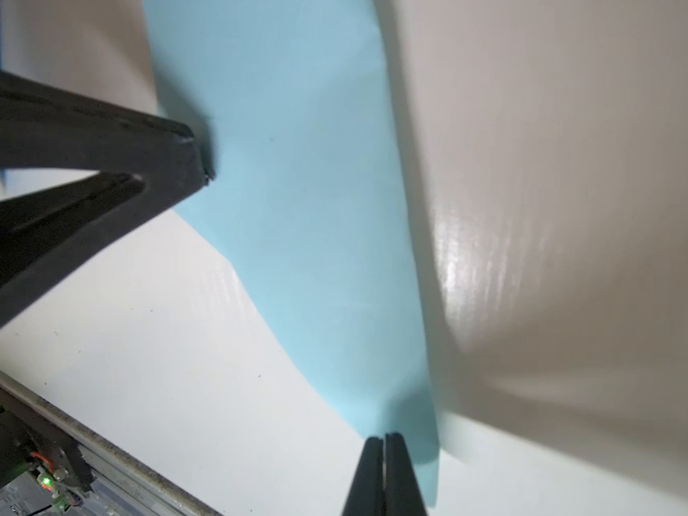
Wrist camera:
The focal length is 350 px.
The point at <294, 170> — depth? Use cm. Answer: 9.0 centimeters.
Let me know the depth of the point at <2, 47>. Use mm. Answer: 142 millimeters.
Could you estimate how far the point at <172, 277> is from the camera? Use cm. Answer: 14.8 centimeters.
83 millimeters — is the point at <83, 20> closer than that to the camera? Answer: No.
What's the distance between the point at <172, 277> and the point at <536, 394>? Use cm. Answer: 13.7 centimeters.
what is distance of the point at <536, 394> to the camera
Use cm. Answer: 8.2 centimeters.
